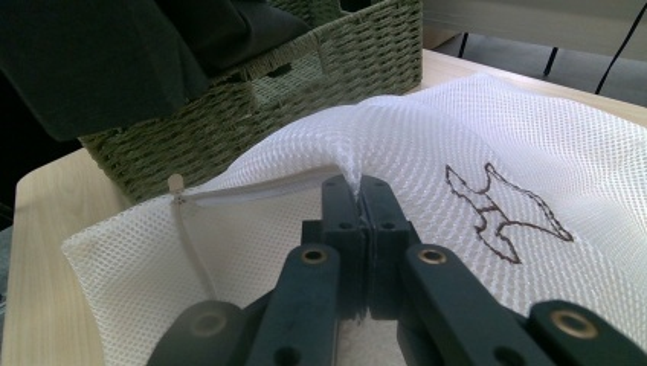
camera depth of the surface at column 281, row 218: 16.1 cm
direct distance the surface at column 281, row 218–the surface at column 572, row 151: 24.4 cm
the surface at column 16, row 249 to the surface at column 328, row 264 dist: 44.1 cm
